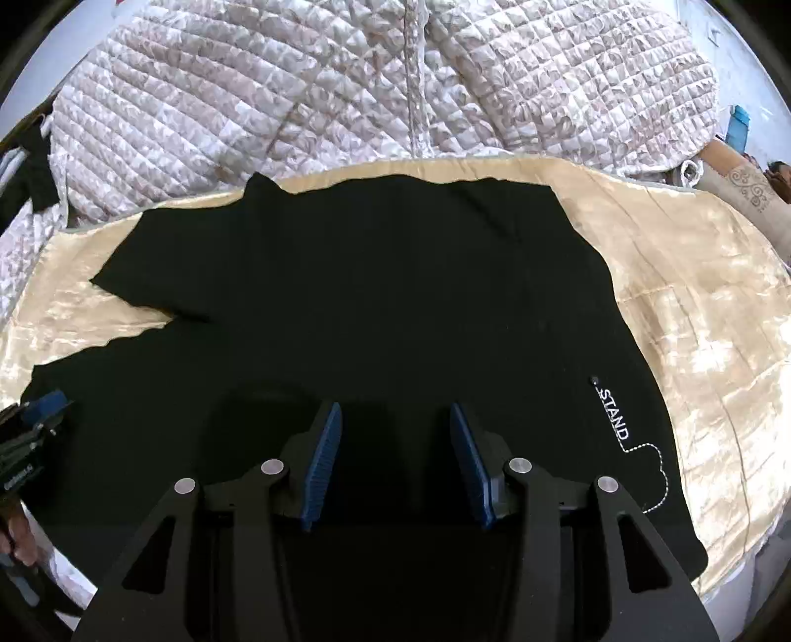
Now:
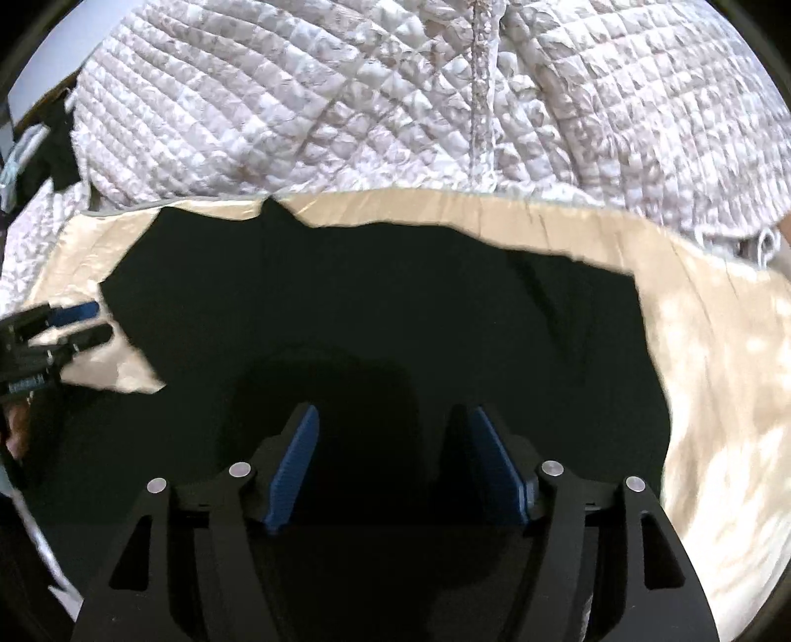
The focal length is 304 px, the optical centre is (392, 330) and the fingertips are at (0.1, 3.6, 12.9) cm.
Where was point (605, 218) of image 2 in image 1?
[525, 161]
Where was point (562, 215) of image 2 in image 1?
[489, 164]
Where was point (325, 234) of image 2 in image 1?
[304, 198]
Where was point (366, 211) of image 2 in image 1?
[334, 177]
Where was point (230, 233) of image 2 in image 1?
[213, 219]
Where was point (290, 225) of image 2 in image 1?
[273, 194]
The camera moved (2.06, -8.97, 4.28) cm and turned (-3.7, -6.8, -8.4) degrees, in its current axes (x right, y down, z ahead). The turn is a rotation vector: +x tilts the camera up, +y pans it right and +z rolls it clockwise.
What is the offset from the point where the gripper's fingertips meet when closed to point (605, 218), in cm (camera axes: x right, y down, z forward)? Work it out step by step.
Same point in image 1: (525, 161)
Lens distortion: too large to triangulate
Depth by eye ≈ 22.6 cm
Right of the camera ≈ 20.6 cm
Down from the camera ≈ -10.9 cm
From the fingertips = (right, down, depth) − fingertips = (20.6, -10.9, 22.6) − (0.1, 3.6, 12.9) = (20.5, -14.5, 9.7) cm
Between the fingers? no
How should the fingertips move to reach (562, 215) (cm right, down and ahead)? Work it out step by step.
Same point in image 1: (489, 164)
Lens distortion: too large to triangulate
Depth by eye ≈ 24.1 cm
Right of the camera ≈ 16.1 cm
Down from the camera ≈ -10.9 cm
From the fingertips = (right, down, depth) − fingertips = (16.1, -10.9, 24.1) − (0.1, 3.6, 12.9) = (16.0, -14.5, 11.2) cm
Between the fingers? no
